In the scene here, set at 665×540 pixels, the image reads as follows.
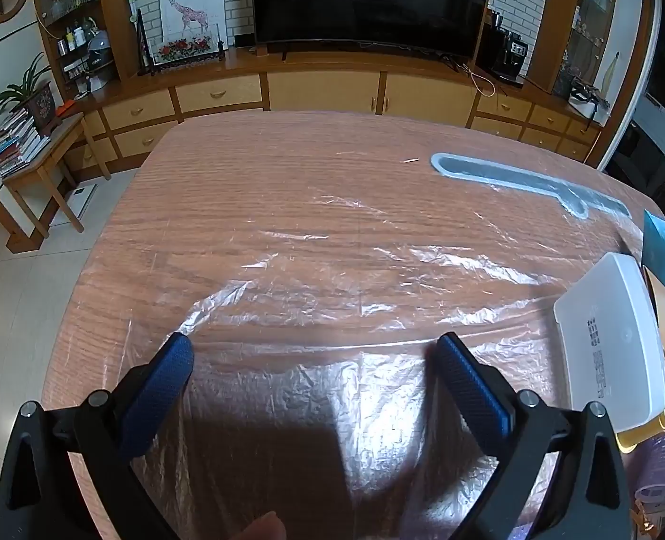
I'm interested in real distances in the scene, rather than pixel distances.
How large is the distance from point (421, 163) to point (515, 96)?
5.677 feet

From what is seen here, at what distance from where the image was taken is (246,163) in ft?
0.567

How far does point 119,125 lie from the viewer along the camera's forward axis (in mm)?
1087

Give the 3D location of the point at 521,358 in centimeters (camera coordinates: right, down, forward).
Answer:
(9.0, 4.2, 11.2)

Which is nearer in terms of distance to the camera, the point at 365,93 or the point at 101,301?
the point at 101,301

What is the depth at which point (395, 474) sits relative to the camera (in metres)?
0.086

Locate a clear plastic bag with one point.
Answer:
(316, 252)

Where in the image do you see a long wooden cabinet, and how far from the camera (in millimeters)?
(325, 86), 1167 millimeters

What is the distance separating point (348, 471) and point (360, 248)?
99 millimetres

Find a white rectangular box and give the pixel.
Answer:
(614, 338)

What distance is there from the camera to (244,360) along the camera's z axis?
0.107 m

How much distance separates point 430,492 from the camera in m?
0.082

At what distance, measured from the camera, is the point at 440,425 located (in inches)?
3.81

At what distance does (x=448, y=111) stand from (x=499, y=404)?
5.411 ft

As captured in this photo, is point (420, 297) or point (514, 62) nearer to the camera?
point (420, 297)

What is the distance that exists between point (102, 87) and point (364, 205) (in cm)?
200.1

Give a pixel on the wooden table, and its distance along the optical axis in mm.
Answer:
(268, 196), 156 mm

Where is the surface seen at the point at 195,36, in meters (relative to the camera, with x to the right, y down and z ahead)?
(-0.680, -1.191, 1.002)

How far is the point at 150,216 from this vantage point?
145mm

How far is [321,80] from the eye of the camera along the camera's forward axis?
1139mm

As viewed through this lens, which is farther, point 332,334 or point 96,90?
point 96,90
